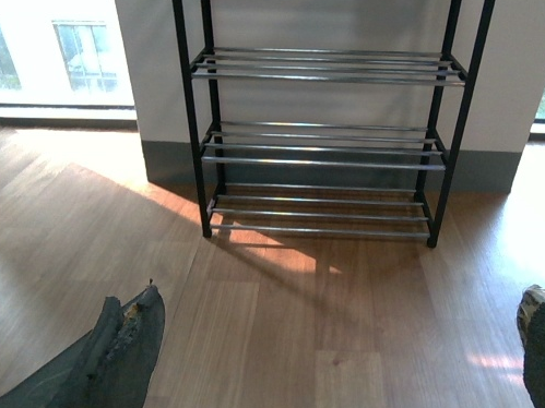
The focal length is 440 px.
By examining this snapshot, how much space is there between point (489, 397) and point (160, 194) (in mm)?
832

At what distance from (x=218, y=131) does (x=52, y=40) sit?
2.455 feet

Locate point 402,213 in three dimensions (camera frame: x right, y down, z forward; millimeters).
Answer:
(304, 22, 1003)

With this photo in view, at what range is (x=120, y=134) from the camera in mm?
1424

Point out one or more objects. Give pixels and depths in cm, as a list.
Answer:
- rack (327, 63): 97.4 cm

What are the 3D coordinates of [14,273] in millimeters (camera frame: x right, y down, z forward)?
(-496, 134, 862)

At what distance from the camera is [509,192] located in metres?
1.061

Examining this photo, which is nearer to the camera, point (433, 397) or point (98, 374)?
point (98, 374)

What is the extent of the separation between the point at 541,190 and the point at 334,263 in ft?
2.012

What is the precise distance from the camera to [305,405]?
0.614 meters

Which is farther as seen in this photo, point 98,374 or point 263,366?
point 263,366

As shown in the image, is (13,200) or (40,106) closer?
(13,200)

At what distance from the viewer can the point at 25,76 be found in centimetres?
149.9

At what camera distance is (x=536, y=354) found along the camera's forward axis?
0.085 meters

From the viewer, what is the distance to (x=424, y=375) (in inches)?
25.28

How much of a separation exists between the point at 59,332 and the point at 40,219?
0.381 meters

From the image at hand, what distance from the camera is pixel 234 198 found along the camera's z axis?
107.9 cm

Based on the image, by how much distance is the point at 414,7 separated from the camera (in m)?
0.897
